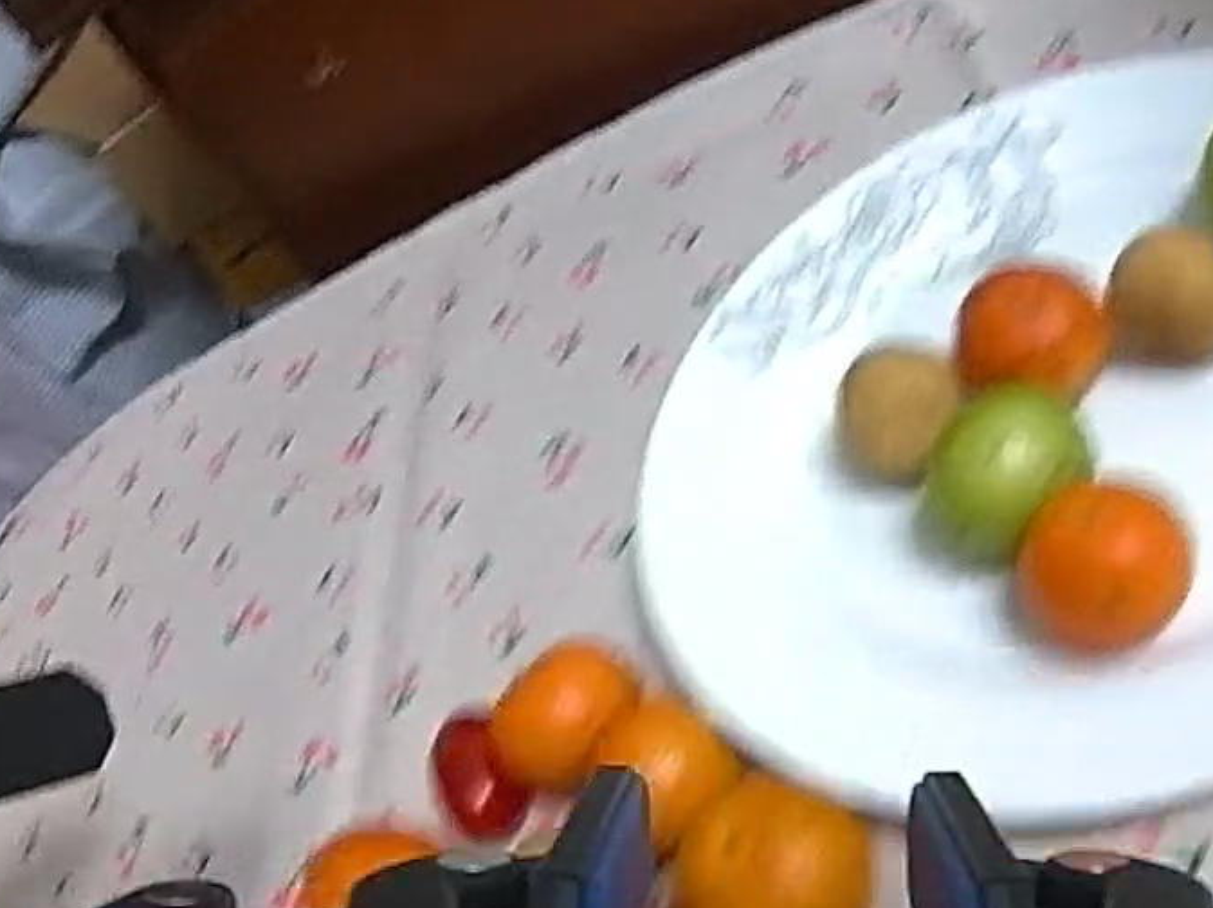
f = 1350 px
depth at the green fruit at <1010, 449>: 24 centimeters
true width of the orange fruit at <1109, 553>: 3 centimeters
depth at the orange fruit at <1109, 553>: 22 centimeters
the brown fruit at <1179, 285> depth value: 25 centimeters
